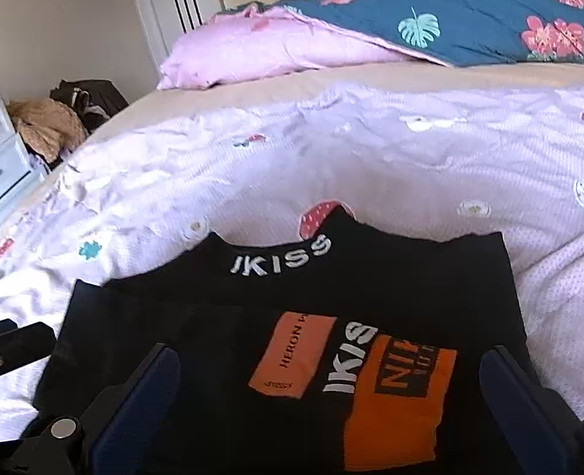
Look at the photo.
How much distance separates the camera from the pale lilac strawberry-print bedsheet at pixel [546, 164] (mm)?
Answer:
Approx. 359 mm
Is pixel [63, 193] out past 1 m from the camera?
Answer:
No
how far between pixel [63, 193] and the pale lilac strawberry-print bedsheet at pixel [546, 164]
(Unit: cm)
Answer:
Approx. 81.5 cm
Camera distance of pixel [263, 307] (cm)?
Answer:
Approx. 28.7 cm
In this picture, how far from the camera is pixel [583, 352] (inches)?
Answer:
Approx. 7.3 in
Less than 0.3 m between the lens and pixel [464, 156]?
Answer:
No
